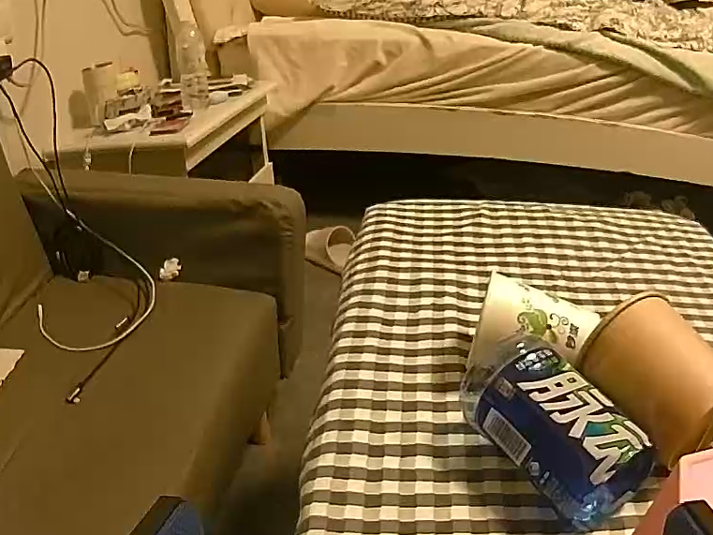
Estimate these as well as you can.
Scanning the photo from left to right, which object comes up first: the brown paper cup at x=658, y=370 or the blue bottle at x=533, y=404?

The blue bottle.

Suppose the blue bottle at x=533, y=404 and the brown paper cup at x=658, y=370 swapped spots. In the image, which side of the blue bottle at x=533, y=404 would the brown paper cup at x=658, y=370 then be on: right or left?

Left.

